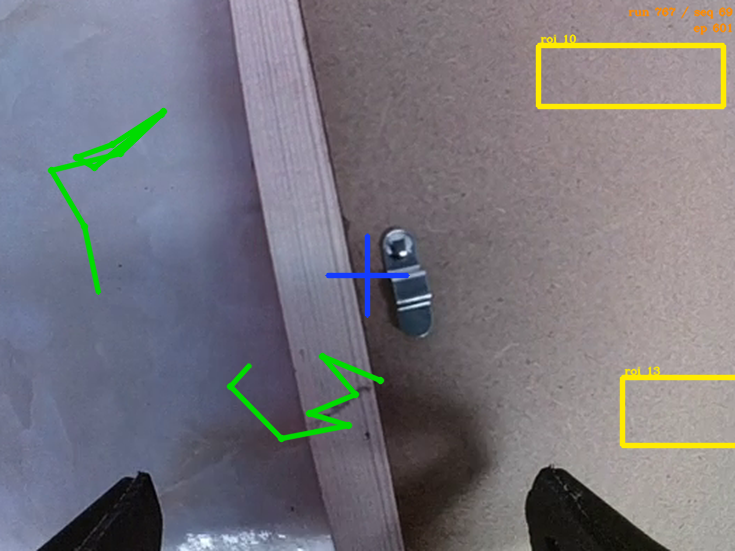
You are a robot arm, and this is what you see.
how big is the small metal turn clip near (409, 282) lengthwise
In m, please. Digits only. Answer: 0.026
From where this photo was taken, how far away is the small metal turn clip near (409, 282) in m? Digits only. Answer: 0.112
